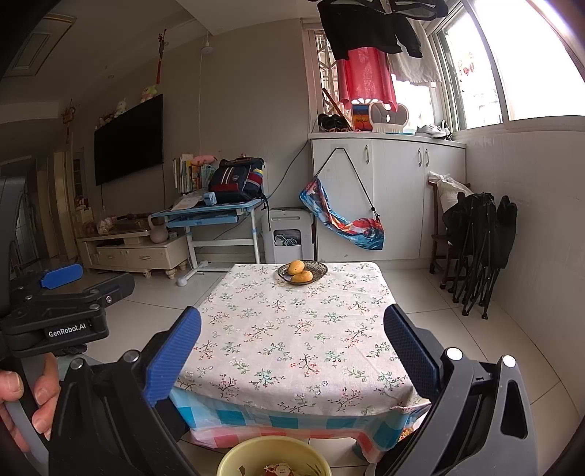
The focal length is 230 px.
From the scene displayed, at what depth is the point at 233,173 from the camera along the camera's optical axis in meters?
1.354

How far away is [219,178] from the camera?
53.44 inches

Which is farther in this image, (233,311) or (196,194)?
(196,194)

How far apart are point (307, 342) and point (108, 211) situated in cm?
279.8

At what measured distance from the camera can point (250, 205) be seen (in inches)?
52.18

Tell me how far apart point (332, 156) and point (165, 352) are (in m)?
1.506

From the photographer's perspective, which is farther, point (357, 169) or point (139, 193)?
point (139, 193)

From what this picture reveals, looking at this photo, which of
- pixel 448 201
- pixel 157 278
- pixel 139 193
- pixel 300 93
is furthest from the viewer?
pixel 139 193

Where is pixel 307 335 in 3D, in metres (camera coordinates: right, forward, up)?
(0.031, 0.432, -0.182)

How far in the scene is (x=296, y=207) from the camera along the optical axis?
175.5 cm

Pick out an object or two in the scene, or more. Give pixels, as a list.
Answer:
- pale grey handle [35,445]

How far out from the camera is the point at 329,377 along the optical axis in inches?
12.35

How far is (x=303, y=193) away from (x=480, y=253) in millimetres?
1158

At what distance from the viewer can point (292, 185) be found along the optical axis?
1.727 m

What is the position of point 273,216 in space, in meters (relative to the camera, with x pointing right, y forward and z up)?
(-0.134, 1.575, 0.205)

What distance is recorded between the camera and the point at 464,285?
3.485 feet

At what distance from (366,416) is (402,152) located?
1537 mm

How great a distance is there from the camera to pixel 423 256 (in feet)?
5.038
